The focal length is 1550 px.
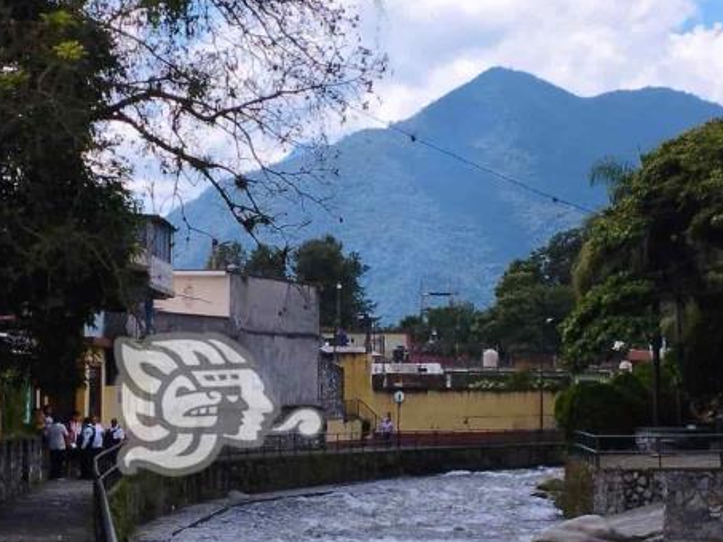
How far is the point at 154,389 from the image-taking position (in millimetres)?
46006

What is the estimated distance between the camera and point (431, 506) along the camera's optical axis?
4462 cm

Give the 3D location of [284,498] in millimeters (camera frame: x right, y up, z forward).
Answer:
(-2335, -6937, 47036)

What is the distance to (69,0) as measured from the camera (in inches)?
780

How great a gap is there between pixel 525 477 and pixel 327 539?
25.2 m

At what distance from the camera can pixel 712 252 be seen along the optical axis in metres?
41.5

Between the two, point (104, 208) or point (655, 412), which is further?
point (655, 412)

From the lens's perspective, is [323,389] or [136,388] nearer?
[136,388]

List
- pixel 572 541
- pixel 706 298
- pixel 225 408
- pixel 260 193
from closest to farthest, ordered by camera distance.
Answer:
pixel 260 193 < pixel 572 541 < pixel 706 298 < pixel 225 408

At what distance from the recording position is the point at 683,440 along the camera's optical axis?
40.2 meters

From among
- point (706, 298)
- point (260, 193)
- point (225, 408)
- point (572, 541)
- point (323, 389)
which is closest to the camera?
point (260, 193)

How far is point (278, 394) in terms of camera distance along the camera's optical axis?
63130 mm

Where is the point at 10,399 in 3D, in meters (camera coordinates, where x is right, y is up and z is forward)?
(-6.83, -2.50, 29.92)

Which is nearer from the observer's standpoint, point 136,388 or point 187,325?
point 136,388

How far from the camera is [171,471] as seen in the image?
41.9m

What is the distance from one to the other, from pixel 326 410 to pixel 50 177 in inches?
1926

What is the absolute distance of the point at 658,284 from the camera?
4314cm

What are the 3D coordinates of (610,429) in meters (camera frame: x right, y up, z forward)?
(7.61, -4.86, 47.43)

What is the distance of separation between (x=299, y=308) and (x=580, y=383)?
1815 centimetres

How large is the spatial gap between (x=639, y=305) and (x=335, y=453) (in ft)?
50.7

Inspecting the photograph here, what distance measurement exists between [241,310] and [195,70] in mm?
42680

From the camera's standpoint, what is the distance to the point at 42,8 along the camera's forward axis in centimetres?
2066

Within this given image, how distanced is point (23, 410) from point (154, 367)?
47.1 feet
